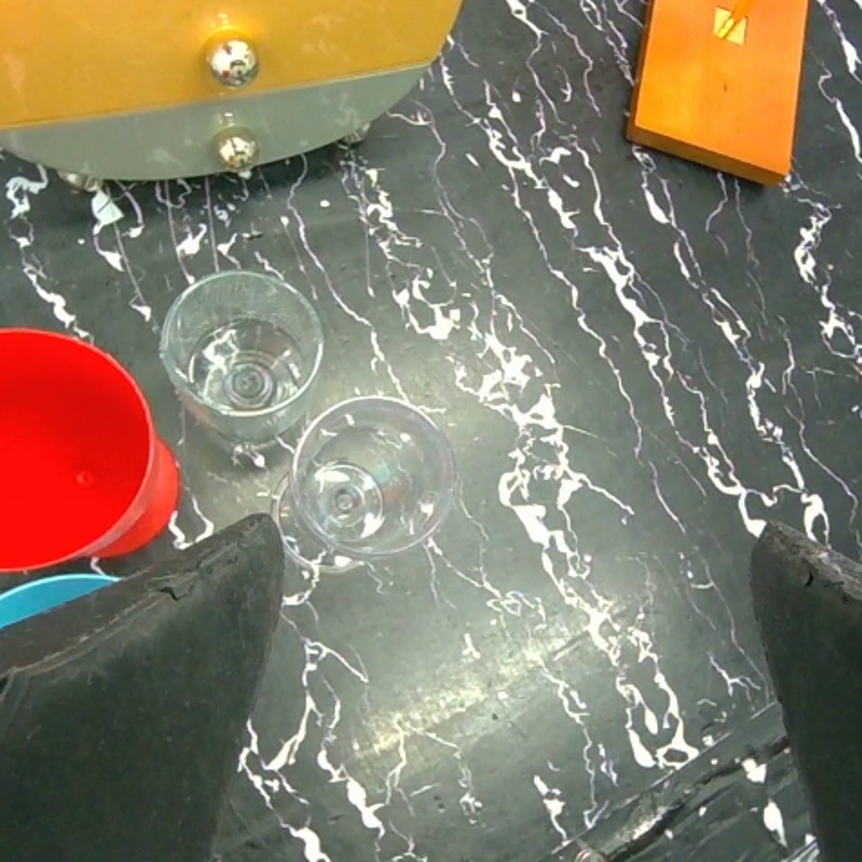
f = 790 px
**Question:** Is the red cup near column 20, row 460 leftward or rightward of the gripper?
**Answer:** Easy: left.

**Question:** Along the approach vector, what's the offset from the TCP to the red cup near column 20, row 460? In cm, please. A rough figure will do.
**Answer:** I'd say 12 centimetres.

